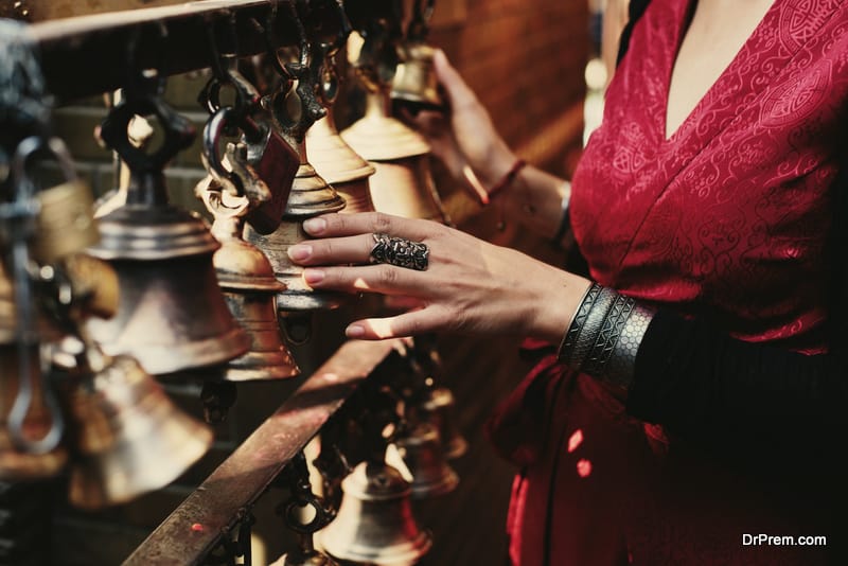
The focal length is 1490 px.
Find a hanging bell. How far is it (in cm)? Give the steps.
Position in the image: (160, 259)
Endpoints: (133, 91), (179, 369)
Span in the image = √((179 - 133)² + (369 - 91)²) = 282 px
True span ≈ 14.6 cm
Distance = focal length × true span / span in the image = 1490 × 14.6 / 282 = 77.1 cm
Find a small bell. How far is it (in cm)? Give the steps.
Position in the image: (246, 292)
Endpoints: (210, 177), (271, 378)
Span in the image = √((271 - 210)² + (378 - 177)²) = 210 px
True span ≈ 12.4 cm
Distance = focal length × true span / span in the image = 1490 × 12.4 / 210 = 88.0 cm
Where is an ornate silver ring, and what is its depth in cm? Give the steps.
Position in the image: (400, 252)
Endpoints: (372, 247), (427, 258)
Span in the image = √((427 - 372)² + (258 - 247)²) = 56 px
True span ≈ 3.6 cm
Distance = focal length × true span / span in the image = 1490 × 3.6 / 56 = 95.8 cm
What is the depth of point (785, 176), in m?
1.04
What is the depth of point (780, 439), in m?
1.04
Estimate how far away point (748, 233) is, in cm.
105.1
